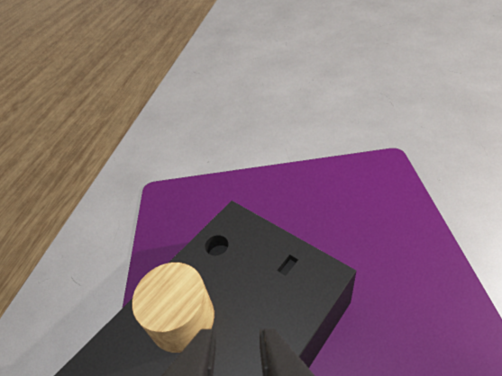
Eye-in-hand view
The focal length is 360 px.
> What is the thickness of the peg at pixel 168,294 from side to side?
Approximately 0.04 m
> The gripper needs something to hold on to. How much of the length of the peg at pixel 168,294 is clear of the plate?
Approximately 0.03 m
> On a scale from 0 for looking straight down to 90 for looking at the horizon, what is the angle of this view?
Approximately 43°
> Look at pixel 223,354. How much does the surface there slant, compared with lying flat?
Approximately 0°
